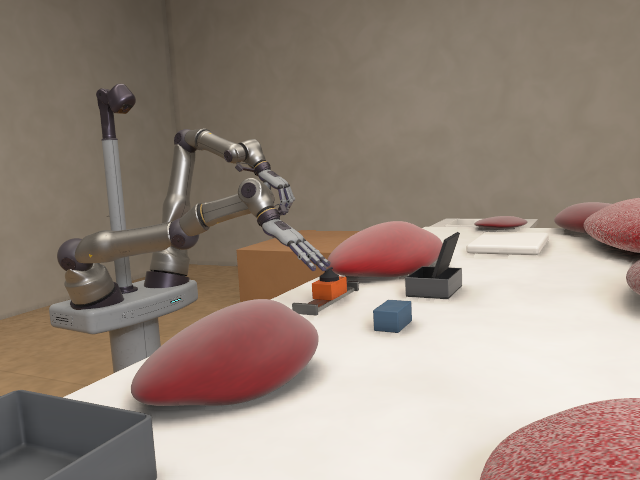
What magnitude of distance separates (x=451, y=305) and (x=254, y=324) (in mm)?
648

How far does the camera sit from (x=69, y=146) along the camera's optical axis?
223.06 inches

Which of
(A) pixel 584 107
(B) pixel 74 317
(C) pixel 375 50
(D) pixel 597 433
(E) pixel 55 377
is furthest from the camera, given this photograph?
(C) pixel 375 50

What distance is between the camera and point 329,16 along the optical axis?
596.8 centimetres

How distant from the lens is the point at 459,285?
67.93 inches

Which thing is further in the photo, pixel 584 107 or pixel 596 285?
pixel 584 107

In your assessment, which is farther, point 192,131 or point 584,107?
point 584,107

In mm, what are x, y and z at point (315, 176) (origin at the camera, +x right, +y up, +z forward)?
(-47, 662, 6309)

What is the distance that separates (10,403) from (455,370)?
0.736m

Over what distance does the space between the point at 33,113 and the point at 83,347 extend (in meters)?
2.335

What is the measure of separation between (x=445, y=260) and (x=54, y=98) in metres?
4.911

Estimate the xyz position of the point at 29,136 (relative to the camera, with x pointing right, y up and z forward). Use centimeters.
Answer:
(-253.7, 90.4, 528.1)

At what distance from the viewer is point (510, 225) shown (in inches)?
110.09

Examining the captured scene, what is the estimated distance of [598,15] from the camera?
16.211 feet

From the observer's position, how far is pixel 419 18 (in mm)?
5583

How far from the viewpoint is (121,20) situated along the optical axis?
6.219 meters

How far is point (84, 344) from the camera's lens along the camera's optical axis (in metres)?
4.269

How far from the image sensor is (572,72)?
509.1cm

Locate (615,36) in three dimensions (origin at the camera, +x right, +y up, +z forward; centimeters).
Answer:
(240.0, 165.3, 491.1)

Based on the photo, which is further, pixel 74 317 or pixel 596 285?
pixel 74 317

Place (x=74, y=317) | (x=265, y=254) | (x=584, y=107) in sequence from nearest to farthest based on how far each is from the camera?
(x=74, y=317) < (x=265, y=254) < (x=584, y=107)

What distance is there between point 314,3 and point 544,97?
95.36 inches

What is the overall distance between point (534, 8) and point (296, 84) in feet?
7.771
